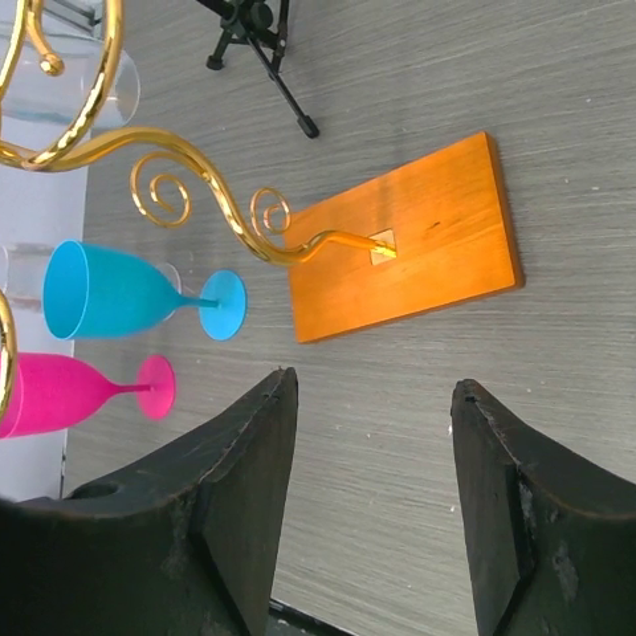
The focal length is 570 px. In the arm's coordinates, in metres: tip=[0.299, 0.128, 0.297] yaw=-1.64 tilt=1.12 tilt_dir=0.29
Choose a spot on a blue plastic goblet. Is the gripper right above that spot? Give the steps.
Blue plastic goblet: pixel (109, 294)
Going straight down, the gripper lands at: (626, 389)
Gap right in the image ≈ -0.363 m
Gap up in the image ≈ 0.074 m
Image right, in the arm's axes = (cos(yaw), sin(yaw)) = (cos(-1.64), sin(-1.64)) = (-0.069, -0.998)
Image up, in the arm's axes = (-sin(yaw), cos(yaw)) = (0.998, -0.069)
Move = gap right × image right + gap up × image up = -0.363 × (-0.069, -0.998) + 0.074 × (0.998, -0.069) = (0.099, 0.357) m
New position = tip + move = (0.299, 0.128) + (0.099, 0.357) = (0.398, 0.485) m
Distance to move = √(0.099² + 0.357²) = 0.370 m
Lined up (within 0.02 m)? 0.370 ≥ 0.02, so no
